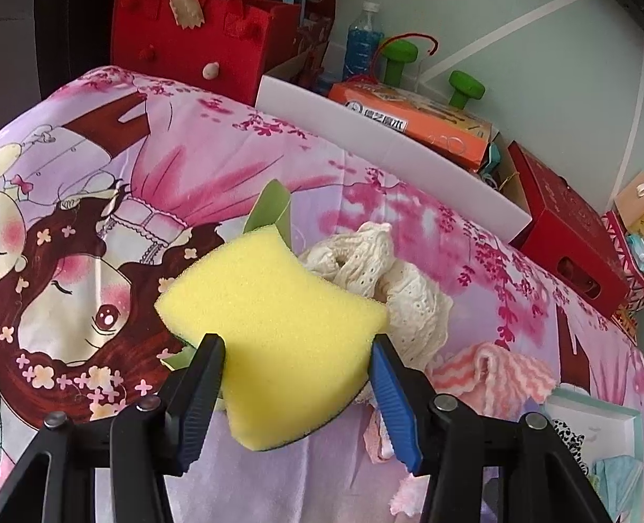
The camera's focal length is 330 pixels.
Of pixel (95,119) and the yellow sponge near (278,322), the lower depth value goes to the yellow sponge near (278,322).
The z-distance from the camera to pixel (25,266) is 0.16m.
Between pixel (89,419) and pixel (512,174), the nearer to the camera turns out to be pixel (89,419).
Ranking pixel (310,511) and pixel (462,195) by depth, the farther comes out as pixel (462,195).
